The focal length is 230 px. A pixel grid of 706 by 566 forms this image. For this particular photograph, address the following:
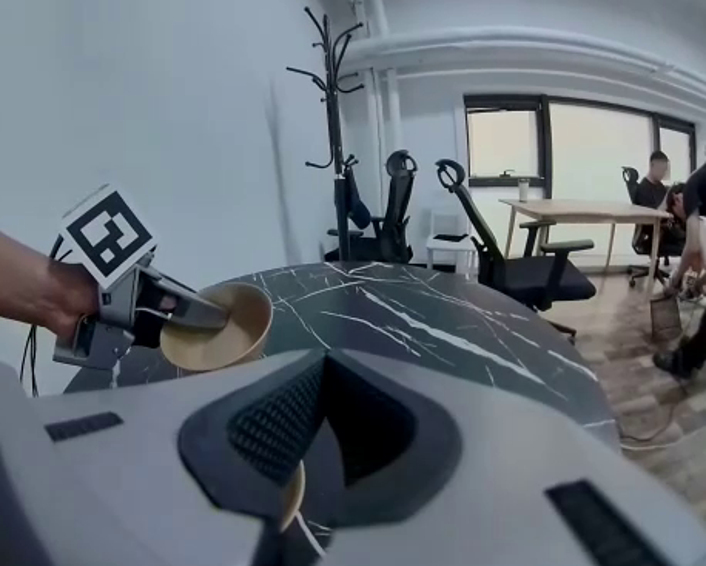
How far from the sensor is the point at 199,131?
568 mm

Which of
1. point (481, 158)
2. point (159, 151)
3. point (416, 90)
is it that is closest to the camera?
point (159, 151)

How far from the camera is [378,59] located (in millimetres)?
1364

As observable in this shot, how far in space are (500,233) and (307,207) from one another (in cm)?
208.8

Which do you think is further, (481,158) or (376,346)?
(481,158)

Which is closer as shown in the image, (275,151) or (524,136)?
(275,151)

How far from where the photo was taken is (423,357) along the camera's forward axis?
0.330m

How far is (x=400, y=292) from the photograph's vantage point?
0.514 meters

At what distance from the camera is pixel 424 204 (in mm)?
2090

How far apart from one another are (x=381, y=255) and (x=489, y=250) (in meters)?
0.646

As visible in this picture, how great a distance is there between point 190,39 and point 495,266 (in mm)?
1613

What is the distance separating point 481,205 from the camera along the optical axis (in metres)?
2.213

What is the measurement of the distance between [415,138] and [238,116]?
1713 millimetres

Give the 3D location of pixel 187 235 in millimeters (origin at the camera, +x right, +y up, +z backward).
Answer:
(-526, 135, -615)

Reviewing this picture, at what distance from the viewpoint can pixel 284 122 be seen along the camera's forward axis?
3.321ft

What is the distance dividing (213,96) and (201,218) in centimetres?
46.8

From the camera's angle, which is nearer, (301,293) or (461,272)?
(301,293)

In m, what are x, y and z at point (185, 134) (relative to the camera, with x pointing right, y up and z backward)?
(-0.534, 0.455, -0.525)

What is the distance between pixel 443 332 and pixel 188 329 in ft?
1.178

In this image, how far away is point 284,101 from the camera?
0.976 m

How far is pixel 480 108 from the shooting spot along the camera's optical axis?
5.782ft

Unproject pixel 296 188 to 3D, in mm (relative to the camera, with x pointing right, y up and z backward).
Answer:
(-321, 537, -1223)

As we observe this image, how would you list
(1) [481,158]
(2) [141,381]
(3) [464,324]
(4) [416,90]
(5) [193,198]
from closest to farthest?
(2) [141,381] < (3) [464,324] < (5) [193,198] < (4) [416,90] < (1) [481,158]
